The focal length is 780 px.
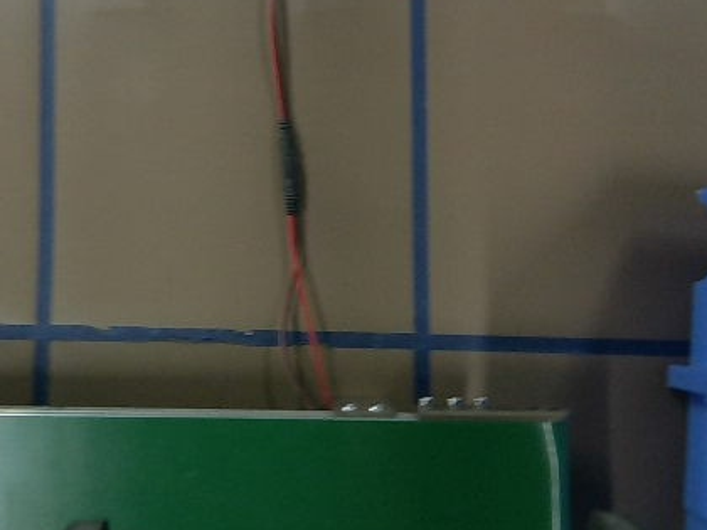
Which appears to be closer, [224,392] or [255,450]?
[255,450]

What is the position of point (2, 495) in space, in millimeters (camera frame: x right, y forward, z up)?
(-187, 405, -123)

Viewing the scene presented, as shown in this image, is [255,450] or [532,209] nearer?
[255,450]

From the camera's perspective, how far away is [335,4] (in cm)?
49.9

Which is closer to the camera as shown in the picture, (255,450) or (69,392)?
(255,450)

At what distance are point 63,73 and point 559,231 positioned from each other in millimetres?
330

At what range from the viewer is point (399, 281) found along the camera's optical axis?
49.1cm

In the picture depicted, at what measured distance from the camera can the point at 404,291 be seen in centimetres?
49.1

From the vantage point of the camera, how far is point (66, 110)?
0.487m

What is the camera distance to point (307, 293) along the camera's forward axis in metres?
0.488

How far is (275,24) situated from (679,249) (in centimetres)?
28.8

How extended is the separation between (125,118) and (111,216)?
0.063m

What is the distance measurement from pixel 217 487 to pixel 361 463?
0.077 m

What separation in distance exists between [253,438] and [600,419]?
0.713 feet

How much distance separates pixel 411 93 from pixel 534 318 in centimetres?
16.0

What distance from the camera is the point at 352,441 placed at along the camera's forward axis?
0.416 m

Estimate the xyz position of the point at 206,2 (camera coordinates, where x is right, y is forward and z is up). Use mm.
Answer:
(-95, 495, 169)

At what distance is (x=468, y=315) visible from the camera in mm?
492

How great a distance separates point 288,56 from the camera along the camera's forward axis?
1.626 feet

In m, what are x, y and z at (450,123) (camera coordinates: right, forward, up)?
(0.060, 0.498, 0.089)

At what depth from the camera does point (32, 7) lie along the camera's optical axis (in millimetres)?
489
